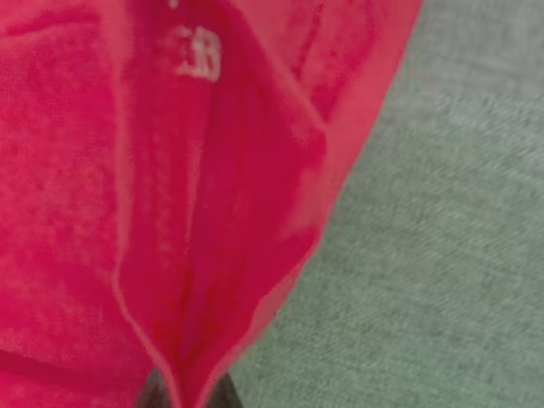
(1) More than 2 in between the camera and the spot at pixel (180, 285)? Answer yes or no.
Solution: Yes
(2) More than 7 in between the camera and the spot at pixel (326, 161)? Answer yes or no.
Solution: No
(3) More than 8.3 in between the camera and the spot at pixel (440, 79)? Answer yes or no.
Solution: No
(4) More than 10 in between the camera and the spot at pixel (7, 245)? Answer yes or no.
Solution: No
(5) More than 6 in between the camera and the spot at pixel (366, 367)? Answer yes or no.
Solution: No
(6) More than 2 in between the camera and the spot at pixel (194, 85)? Answer yes or no.
Solution: Yes
(7) Check: the spot at pixel (314, 206) nearer than 9.5 in to camera? Answer yes or no.
Solution: Yes
